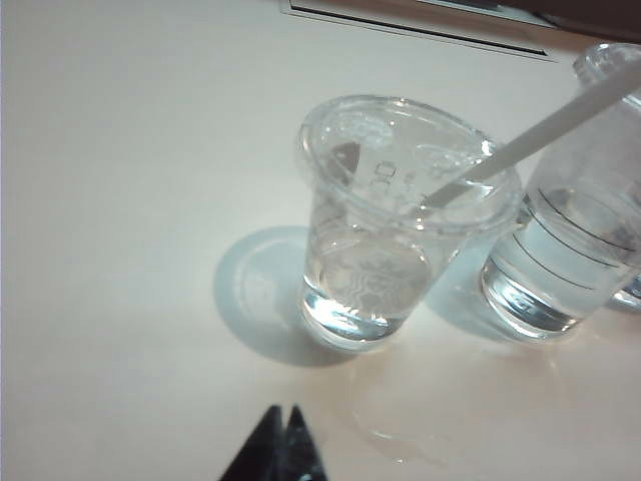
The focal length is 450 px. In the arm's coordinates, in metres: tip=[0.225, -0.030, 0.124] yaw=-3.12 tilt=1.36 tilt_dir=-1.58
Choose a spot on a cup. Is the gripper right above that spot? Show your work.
Cup: pixel (391, 199)
Where the gripper would land: below the picture
Offset right in the picture ≈ 0.040 m
Offset up in the picture ≈ 0.121 m
Picture right, in the arm's axes = (cos(yaw), sin(yaw)) = (cos(-3.12), sin(-3.12)) = (-1.000, -0.022)
Picture up, in the arm's axes = (-sin(yaw), cos(yaw)) = (0.022, -1.000)
Move = offset right × picture right + offset up × picture up = 0.040 × (-1.000, -0.022) + 0.121 × (0.022, -1.000) = (-0.037, -0.122) m
Target = tip + move = (0.225, -0.030) + (-0.037, -0.122) = (0.188, -0.152) m
Length of the move = √((-0.037)² + (-0.122)²) = 0.127 m
Lined up (within 0.02 m)? 0.127 ≥ 0.02, so no
